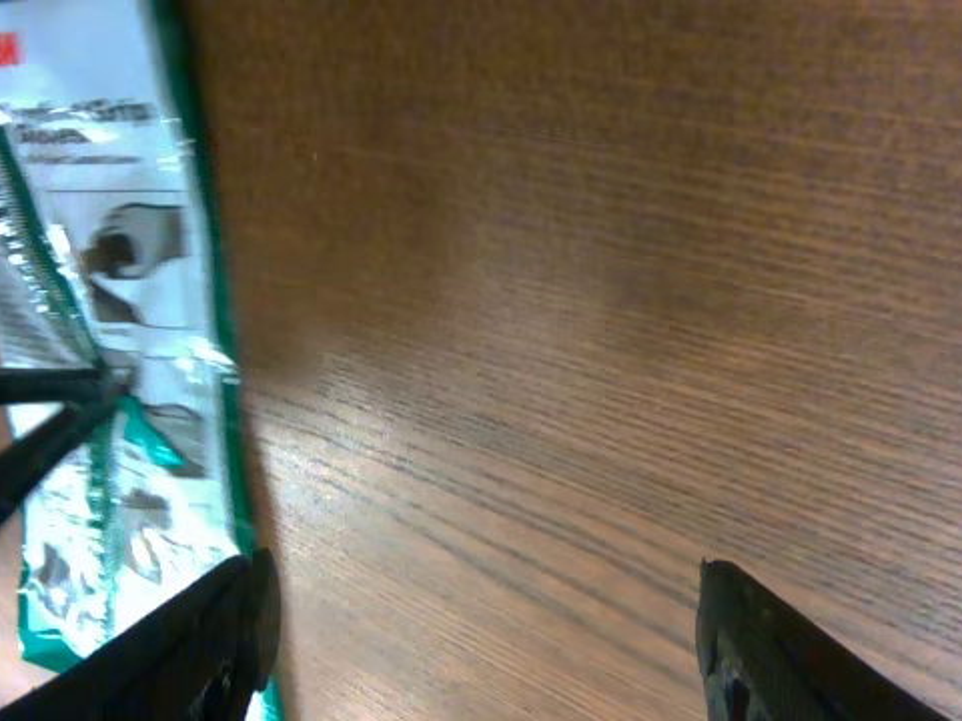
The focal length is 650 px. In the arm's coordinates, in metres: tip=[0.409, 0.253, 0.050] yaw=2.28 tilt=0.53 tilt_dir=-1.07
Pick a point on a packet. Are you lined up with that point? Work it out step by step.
Packet: at (33, 93)
Where the gripper would land: (602, 446)
Error right in the image ≈ -0.198 m
Error up in the image ≈ 0.078 m
Image right, in the arm's axes = (cos(yaw), sin(yaw)) = (cos(2.28), sin(2.28)) = (-0.651, 0.759)
Image up, in the arm's axes = (-sin(yaw), cos(yaw)) = (-0.759, -0.651)
Move = error right × image right + error up × image up = -0.198 × (-0.651, 0.759) + 0.078 × (-0.759, -0.651) = (0.070, -0.201) m
New position = tip + move = (0.409, 0.253) + (0.070, -0.201) = (0.479, 0.052) m
Length of the move = √(0.070² + (-0.201)²) = 0.213 m
Lined up (within 0.02 m)? 0.213 ≥ 0.02, so no
